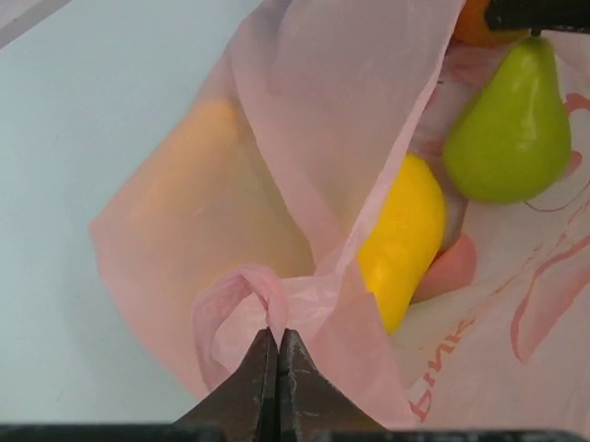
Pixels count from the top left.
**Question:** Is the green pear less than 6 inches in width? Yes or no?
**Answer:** yes

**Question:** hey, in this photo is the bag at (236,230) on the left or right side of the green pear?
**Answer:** left

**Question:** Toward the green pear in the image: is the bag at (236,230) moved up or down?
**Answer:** up

